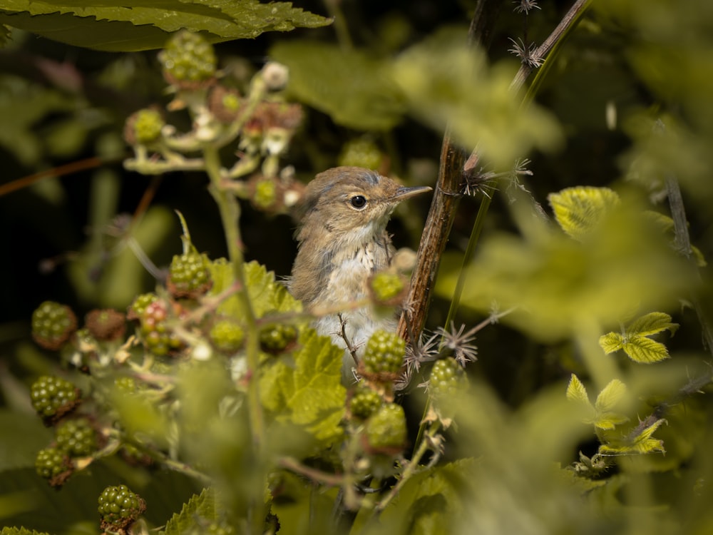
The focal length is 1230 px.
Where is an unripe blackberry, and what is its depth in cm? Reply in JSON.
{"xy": [188, 60], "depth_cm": 35.1}
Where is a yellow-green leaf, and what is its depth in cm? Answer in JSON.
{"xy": [582, 208], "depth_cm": 45.2}
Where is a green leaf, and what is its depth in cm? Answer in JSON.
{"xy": [472, 98], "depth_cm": 27.3}
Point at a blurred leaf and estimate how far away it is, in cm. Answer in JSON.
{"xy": [570, 274], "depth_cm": 26.0}
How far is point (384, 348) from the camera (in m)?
0.393
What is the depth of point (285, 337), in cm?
37.8
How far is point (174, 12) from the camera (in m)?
0.482
